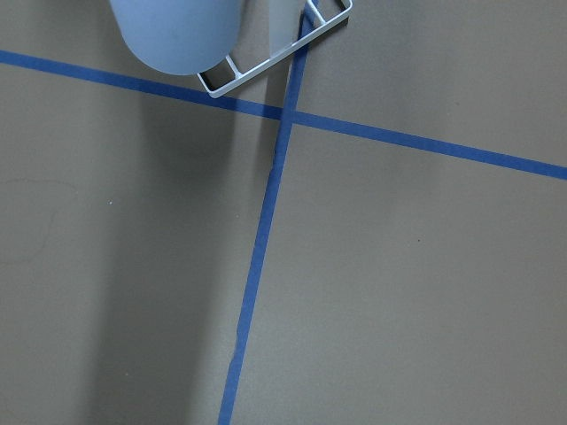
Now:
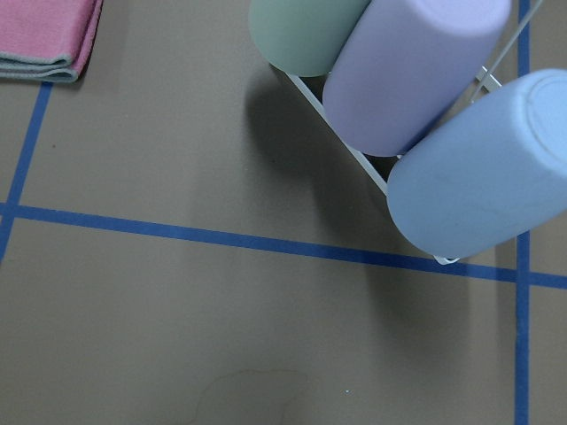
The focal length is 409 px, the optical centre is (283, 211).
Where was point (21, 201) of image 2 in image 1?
out of view
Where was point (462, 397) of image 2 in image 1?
[214, 215]
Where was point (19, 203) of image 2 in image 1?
out of view
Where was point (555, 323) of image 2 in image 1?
[309, 160]
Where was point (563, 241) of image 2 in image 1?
[334, 85]
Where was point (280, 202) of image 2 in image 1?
[63, 25]
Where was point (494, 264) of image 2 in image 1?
[263, 101]
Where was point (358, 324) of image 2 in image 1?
[128, 146]
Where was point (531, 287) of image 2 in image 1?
[293, 125]
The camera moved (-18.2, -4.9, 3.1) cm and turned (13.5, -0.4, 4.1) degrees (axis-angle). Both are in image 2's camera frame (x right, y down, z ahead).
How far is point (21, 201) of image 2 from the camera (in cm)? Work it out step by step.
In image 1: out of view, so can't triangulate
Depth: about 32.4 cm
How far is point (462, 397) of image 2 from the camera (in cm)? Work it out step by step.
In image 1: (214, 215)
Lens distortion: small
Corrected for the turn = (214, 215) rotated by (-13.5, 0.4, -4.1) degrees = (219, 318)
Shift in x = 219 - 462 = -243 px
Pixels from centre = 219 - 283 = -64 px
Depth = (focal length * move right - pixels from centre * move ahead) / shift = (409 * (-18.2) - (-64) * 3.1) / (-243) = (-7443.8 - (-198.4)) / (-243) = -7245.4 / (-243) = 29.8 cm
